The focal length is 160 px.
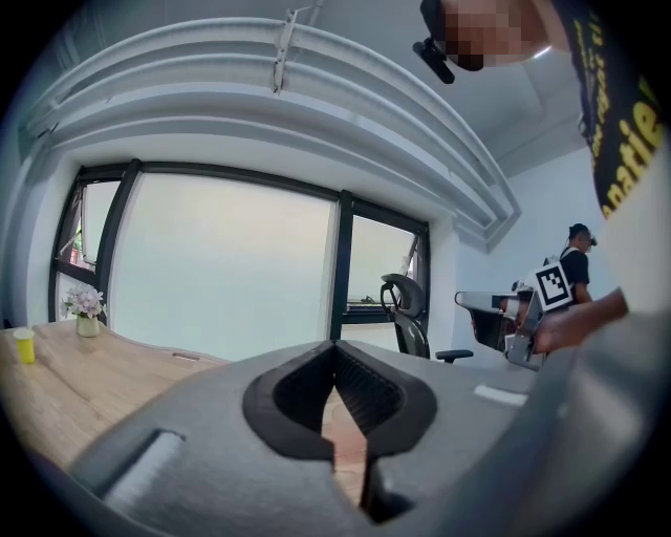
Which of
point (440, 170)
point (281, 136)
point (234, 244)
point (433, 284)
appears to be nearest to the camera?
point (281, 136)

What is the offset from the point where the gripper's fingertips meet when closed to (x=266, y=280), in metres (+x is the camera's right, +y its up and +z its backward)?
(-0.439, -0.038, -0.834)

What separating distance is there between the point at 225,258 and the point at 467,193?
80.52 inches

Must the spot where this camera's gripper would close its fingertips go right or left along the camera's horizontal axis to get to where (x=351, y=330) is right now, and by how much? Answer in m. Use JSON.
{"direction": "right", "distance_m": 0.107}

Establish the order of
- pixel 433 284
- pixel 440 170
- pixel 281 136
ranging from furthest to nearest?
pixel 433 284
pixel 440 170
pixel 281 136

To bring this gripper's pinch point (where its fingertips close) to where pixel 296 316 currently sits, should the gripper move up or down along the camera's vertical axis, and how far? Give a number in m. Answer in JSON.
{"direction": "down", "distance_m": 0.274}

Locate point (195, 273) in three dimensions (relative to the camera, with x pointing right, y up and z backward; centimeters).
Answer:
(-85.0, -4.4, -77.7)

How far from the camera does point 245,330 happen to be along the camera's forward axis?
0.856m

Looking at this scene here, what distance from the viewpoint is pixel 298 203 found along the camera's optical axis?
1078mm

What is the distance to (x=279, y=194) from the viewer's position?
3.387ft

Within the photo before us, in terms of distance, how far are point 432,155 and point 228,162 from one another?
1.379 m

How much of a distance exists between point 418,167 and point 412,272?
971 mm

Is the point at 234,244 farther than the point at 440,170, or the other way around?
the point at 440,170

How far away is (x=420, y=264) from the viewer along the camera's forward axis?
4.677ft

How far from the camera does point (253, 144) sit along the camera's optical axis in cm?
67.6

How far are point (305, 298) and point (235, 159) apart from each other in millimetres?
1013

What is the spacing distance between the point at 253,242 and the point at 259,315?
1.501ft

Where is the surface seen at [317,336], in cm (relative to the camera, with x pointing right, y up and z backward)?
(-12.6, -48.1, -102.5)

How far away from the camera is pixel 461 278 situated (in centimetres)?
118.1

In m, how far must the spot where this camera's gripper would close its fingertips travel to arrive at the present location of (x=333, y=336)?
0.927

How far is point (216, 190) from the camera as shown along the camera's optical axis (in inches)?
34.10

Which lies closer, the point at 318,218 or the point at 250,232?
the point at 250,232

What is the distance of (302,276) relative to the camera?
1.037 m

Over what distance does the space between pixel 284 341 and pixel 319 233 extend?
2.534 ft

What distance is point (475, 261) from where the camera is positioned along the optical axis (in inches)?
53.91

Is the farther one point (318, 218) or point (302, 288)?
point (318, 218)

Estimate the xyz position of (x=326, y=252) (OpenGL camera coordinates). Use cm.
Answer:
(-6.4, 9.8, -111.4)
